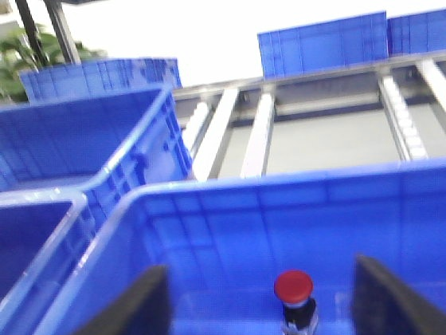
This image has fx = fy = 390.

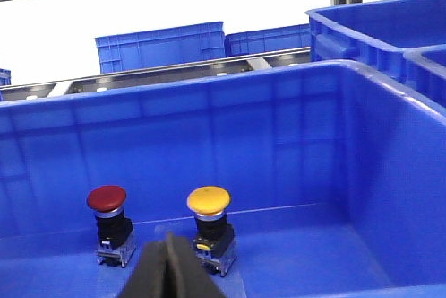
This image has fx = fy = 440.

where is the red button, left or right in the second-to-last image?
right
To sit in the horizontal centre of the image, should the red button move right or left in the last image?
right
